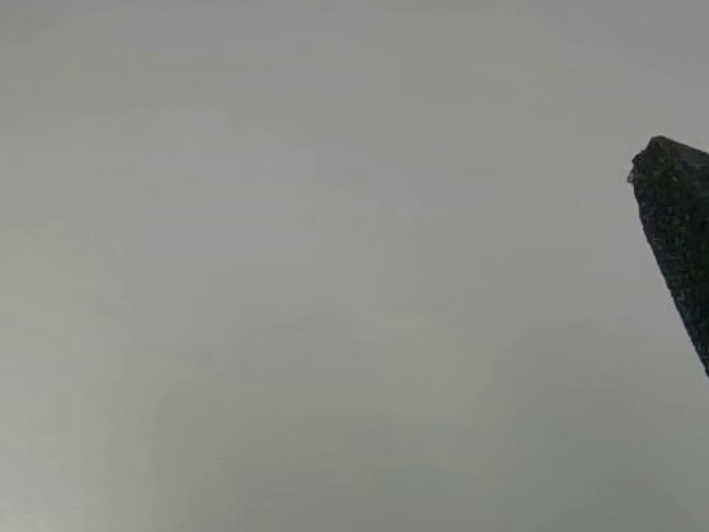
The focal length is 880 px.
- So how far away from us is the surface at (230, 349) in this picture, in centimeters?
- 26.3 cm.
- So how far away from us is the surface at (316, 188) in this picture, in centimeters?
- 31.4 cm.
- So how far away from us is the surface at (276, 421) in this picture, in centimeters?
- 24.7 cm.
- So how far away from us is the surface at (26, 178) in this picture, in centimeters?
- 30.9 cm.
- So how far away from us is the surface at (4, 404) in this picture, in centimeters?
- 24.3 cm.
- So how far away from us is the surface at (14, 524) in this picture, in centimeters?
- 21.9 cm.
